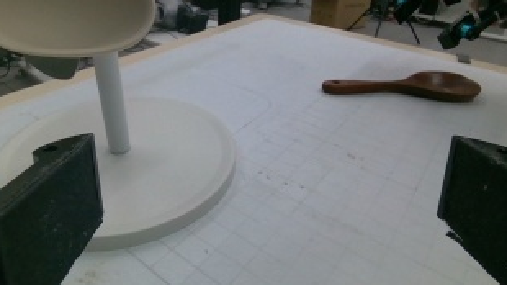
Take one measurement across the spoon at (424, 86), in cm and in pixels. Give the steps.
Physical size ≈ 20.9 cm
Endpoints: (323, 86), (480, 86)
Size in pixels = 480 - 323 = 157 px
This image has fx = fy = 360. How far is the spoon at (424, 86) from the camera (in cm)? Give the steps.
Depth = focal length · physical size / size in pixels = 360 · 20.9 / 157 = 47.9 cm
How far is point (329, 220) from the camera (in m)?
0.272
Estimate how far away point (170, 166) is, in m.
0.304
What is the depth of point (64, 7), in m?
0.194
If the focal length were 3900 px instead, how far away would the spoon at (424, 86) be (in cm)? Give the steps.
Depth = focal length · physical size / size in pixels = 3900 · 20.9 / 157 = 519.2 cm
